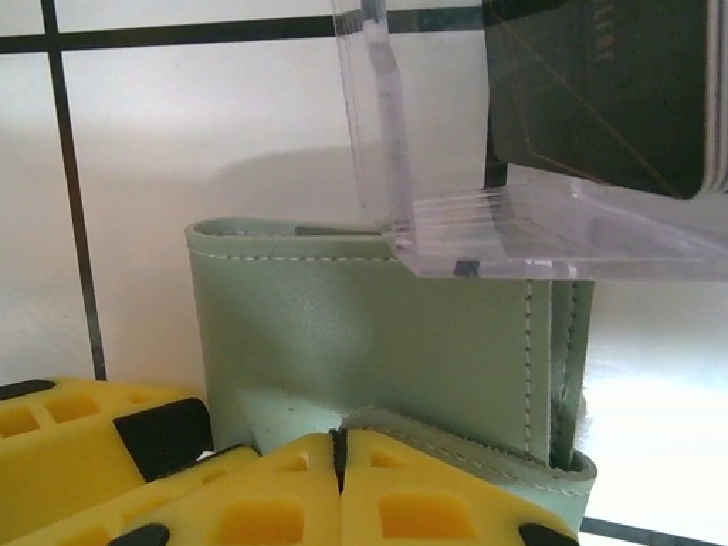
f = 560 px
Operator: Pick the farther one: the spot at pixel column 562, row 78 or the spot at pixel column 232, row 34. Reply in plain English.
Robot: The farther one is the spot at pixel column 232, row 34.
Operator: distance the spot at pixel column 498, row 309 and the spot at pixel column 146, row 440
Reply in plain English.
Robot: Around 8.6 cm.
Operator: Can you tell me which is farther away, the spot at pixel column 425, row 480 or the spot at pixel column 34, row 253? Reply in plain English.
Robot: The spot at pixel column 34, row 253.
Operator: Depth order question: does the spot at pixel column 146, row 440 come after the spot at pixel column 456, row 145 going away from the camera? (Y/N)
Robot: Y
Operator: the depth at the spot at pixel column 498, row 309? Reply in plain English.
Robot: Roughly 9.2 cm.
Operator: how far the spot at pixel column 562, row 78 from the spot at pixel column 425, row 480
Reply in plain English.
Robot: They're about 5.4 cm apart.
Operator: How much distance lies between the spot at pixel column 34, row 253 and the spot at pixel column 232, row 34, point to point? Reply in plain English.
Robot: It's about 8.1 cm.
